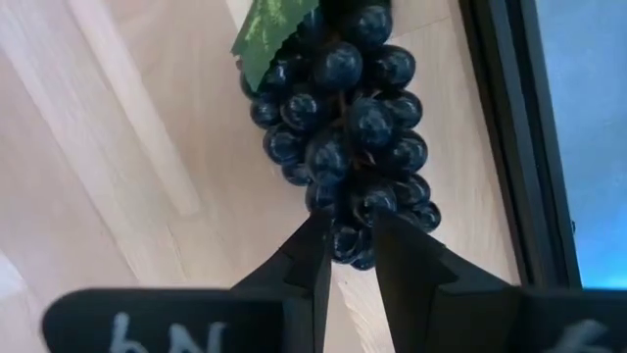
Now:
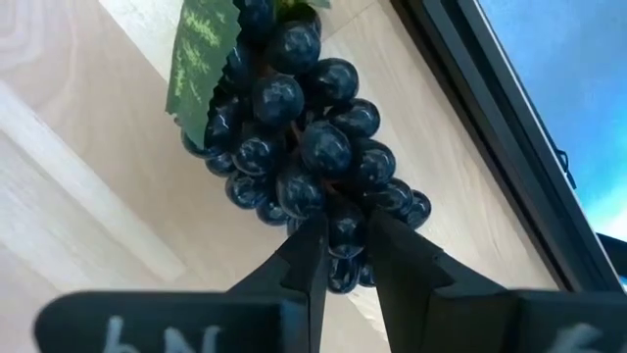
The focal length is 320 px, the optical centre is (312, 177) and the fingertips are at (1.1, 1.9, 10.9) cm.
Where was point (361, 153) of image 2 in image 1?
[398, 139]
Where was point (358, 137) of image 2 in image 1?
[397, 125]
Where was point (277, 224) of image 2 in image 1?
[299, 183]
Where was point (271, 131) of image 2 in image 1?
[322, 94]
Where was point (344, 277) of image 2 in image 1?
[348, 250]
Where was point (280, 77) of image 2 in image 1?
[347, 46]
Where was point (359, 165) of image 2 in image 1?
[393, 149]
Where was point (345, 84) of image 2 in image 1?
[401, 73]
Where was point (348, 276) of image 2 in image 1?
[352, 250]
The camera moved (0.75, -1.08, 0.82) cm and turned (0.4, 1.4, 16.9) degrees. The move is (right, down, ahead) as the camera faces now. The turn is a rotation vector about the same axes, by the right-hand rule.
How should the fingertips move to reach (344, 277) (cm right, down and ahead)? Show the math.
Match in image 1: (348, 250)
Lens distortion: small
With the camera's turn undone = (348, 250) rotated by (-0.4, -1.4, -16.9) degrees = (360, 240)
Parallax in y = 240 - 277 = -37 px
Pixels from centre = 240 - 177 = 63 px
Depth = (focal length * move down - pixels from centre * move ahead) / parallax = (320 * (-1.08) - 63 * 0.82) / (-37) = (-345.6 - 51.66) / (-37) = -397.26 / (-37) = 10.7 cm
Right of the camera = (x - centre x) * depth / focal length = (344 - 312) * 10.7 / 320 = 1.1 cm
Down from the camera = (y - centre y) * depth / focal length = (277 - 177) * 10.7 / 320 = 3.3 cm
From the fingertips = (right, down, depth) - fingertips = (1.1, 3.3, 10.7) - (1.1, 1.9, 10.9) = (0.0, 1.4, -0.2) cm
Between the fingers? maybe
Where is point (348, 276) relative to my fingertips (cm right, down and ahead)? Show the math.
Match in image 1: (352, 250)
Lens distortion: small
With the camera's turn undone = (352, 250) rotated by (-0.4, -1.4, -16.9) degrees = (364, 238)
Parallax in y = 238 - 276 = -38 px
Pixels from centre = 238 - 177 = 61 px
Depth = (focal length * move down - pixels from centre * move ahead) / parallax = (320 * (-1.08) - 61 * 0.82) / (-38) = (-345.6 - 50.02) / (-38) = -395.62 / (-38) = 10.4 cm
Right of the camera = (x - centre x) * depth / focal length = (348 - 312) * 10.4 / 320 = 1.2 cm
Down from the camera = (y - centre y) * depth / focal length = (276 - 177) * 10.4 / 320 = 3.2 cm
From the fingertips = (right, down, depth) - fingertips = (1.2, 3.2, 10.4) - (1.1, 1.9, 10.9) = (0.1, 1.3, -0.5) cm
Between the fingers? maybe
